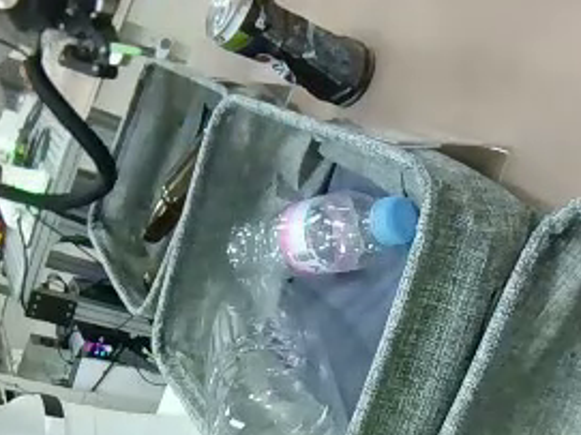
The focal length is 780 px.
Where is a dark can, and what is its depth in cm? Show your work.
Pixel: (335, 67)
Edge pixels: (214, 1), (367, 83)
Size in pixels = √((367 − 214)² + (83 − 1)²) = 174 px
Real size ≈ 13.9 cm
Distance from the camera = focal length × real size / size in pixels = 780 × 13.9 / 174 = 62.3 cm
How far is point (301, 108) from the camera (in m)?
0.706
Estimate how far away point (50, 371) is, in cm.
254.3
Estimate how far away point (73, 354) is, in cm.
254.2
